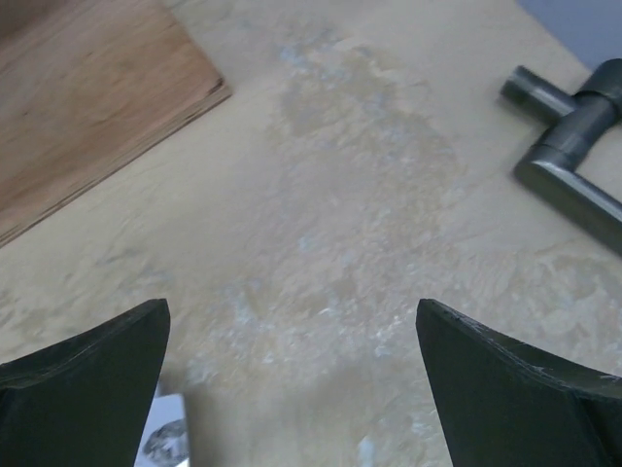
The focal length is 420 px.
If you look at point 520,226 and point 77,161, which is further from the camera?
point 77,161

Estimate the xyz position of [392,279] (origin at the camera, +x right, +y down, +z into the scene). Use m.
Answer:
(0.046, 0.026, 0.241)

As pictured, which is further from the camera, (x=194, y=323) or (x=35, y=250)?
(x=35, y=250)

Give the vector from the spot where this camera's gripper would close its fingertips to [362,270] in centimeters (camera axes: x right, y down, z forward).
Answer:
(3.6, -0.7, 9.6)

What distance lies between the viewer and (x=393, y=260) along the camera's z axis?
0.803ft

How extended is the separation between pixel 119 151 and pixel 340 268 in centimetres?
16.3

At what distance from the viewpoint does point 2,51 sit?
307 millimetres

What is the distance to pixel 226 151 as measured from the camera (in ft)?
0.91

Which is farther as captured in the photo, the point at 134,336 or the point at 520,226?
the point at 520,226

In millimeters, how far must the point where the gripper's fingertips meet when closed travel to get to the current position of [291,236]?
110

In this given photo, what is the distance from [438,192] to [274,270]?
0.358 feet

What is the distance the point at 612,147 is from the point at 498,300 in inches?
4.72

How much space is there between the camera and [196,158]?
0.28m

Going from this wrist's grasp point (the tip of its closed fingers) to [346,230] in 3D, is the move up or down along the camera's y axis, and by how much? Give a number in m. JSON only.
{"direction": "up", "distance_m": 0.030}

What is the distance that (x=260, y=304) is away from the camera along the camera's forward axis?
0.24m

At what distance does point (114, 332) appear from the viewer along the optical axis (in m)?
0.10

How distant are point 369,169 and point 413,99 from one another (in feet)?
0.19

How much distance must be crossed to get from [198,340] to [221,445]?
5.7 cm

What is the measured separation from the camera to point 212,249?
0.26 m

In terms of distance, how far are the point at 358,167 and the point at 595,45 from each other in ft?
0.58

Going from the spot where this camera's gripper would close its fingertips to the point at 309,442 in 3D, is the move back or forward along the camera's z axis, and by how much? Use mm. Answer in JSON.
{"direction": "forward", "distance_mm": 68}

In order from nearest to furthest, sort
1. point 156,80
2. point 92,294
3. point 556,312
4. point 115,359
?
point 115,359
point 556,312
point 92,294
point 156,80

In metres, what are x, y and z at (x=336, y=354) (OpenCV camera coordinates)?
(0.014, 0.066, 0.230)

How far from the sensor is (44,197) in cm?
26.5

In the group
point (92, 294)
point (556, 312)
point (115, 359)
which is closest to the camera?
point (115, 359)

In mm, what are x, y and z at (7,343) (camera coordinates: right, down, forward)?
(-184, 67, 245)

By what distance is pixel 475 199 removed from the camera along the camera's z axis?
0.25 m
